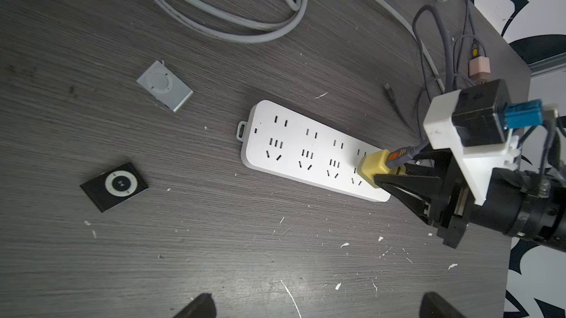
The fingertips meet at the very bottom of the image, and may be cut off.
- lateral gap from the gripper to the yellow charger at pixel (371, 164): Right: 7.1 centimeters
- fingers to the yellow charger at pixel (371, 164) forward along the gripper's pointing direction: 18.1 centimeters
